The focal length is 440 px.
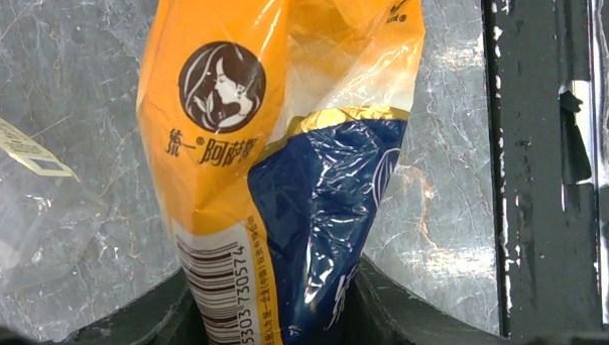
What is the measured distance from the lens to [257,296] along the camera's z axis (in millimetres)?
80

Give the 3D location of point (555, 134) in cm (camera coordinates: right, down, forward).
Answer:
(16.9, -2.5, 30.1)

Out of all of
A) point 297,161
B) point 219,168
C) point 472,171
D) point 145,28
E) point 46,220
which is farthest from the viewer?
point 145,28

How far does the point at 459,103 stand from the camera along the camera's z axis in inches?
12.12

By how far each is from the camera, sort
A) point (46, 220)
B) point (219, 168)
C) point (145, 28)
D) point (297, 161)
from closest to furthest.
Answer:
1. point (219, 168)
2. point (297, 161)
3. point (46, 220)
4. point (145, 28)

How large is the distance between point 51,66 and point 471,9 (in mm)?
317

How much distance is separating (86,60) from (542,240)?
36.2 centimetres

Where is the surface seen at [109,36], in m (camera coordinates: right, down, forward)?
(-0.151, -0.105, 0.335)

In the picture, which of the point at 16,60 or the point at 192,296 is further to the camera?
the point at 16,60

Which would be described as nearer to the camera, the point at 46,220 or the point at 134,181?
the point at 46,220

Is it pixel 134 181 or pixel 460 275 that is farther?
pixel 134 181

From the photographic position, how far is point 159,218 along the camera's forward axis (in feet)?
1.093

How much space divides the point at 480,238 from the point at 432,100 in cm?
10.2

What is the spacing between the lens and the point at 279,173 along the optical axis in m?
0.085

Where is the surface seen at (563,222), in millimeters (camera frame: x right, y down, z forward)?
(176, 34, 301)

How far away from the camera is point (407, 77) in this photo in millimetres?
99

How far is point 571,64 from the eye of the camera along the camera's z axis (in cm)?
29.9

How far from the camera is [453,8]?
0.307 metres

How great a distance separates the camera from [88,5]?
1.102 feet

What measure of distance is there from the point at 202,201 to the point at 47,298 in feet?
1.160

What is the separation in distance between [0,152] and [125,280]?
0.130 metres

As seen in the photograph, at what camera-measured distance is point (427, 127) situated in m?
0.310

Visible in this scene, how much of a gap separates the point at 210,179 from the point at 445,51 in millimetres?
278
